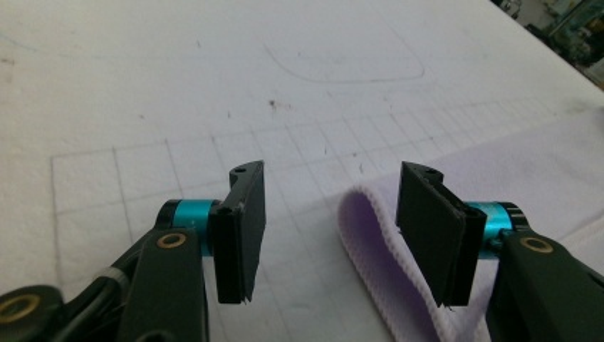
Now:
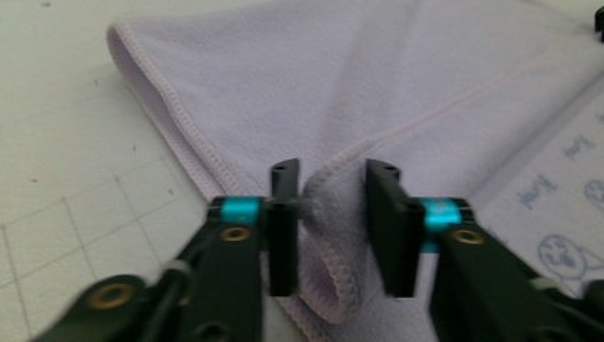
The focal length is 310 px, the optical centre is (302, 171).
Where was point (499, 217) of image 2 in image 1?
hidden
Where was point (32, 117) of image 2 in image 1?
[142, 58]
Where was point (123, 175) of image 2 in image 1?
[218, 137]
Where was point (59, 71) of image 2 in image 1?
[167, 24]
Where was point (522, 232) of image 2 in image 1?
hidden
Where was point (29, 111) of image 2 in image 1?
[140, 52]
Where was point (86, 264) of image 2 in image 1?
hidden
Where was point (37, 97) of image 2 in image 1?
[148, 41]
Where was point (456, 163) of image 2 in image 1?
hidden
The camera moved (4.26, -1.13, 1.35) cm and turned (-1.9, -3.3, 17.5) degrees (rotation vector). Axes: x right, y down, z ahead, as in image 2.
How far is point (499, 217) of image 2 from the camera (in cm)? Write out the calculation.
In image 1: hidden, so can't triangulate
Depth: about 14.1 cm
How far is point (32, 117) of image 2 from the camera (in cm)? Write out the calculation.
In image 1: (142, 58)
Lens distortion: small
With the camera's turn undone = (142, 58) rotated by (1.9, 3.3, -17.5) degrees = (135, 100)
Shift in x = 135 - 32 = 103 px
Pixels from centre = 135 - 302 = -167 px
Depth = (focal length * move right - pixels from centre * move ahead) / shift = (310 * 4.26 - (-167) * 1.35) / 103 = (1320.6 - (-225.45)) / 103 = 1546.05 / 103 = 15.0 cm
